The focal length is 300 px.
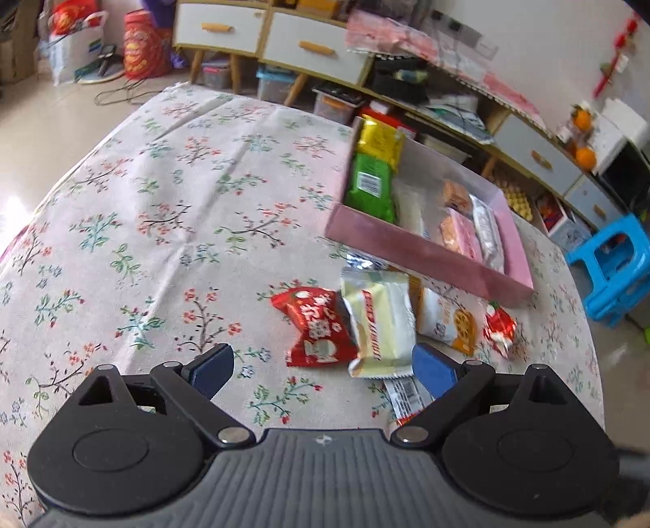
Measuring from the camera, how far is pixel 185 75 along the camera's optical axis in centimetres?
101.0

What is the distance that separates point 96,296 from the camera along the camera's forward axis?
187 mm

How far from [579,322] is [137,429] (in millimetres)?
557

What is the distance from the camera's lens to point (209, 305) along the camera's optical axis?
21.6cm

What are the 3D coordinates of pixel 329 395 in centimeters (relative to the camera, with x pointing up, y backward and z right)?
(-8.5, -20.4, 0.5)

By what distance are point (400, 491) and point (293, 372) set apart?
0.557ft

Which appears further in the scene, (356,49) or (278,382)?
(356,49)

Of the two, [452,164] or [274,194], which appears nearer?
[274,194]

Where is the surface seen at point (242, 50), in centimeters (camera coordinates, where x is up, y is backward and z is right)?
(81.5, -84.5, -28.7)

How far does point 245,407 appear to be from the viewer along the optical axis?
184 millimetres

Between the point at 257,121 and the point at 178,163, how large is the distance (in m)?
0.135

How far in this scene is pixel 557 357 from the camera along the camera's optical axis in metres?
0.300

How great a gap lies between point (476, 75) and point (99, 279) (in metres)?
1.159

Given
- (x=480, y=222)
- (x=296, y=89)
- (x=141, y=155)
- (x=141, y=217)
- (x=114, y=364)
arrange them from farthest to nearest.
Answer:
(x=296, y=89)
(x=480, y=222)
(x=141, y=155)
(x=141, y=217)
(x=114, y=364)

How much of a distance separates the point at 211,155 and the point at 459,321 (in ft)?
1.027

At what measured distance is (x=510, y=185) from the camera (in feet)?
3.876

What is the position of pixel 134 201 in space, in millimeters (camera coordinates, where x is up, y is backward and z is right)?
(71, -241, -178)

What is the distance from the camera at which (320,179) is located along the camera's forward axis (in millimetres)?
331

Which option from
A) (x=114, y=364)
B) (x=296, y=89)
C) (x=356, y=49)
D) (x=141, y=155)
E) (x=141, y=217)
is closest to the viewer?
(x=114, y=364)

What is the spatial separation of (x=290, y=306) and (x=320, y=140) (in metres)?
0.261

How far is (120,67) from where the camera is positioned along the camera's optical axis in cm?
94.3

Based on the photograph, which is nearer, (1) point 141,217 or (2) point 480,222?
(1) point 141,217

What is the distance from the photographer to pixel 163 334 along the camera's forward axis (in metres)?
0.192
